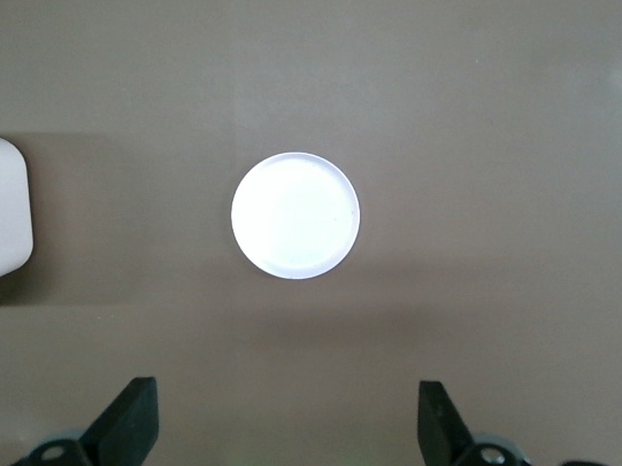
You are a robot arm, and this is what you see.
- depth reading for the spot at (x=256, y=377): 70.0 cm
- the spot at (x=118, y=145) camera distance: 65.3 cm
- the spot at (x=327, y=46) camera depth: 62.8 cm
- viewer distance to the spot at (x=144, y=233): 67.2 cm
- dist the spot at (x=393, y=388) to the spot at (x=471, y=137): 40.4 cm
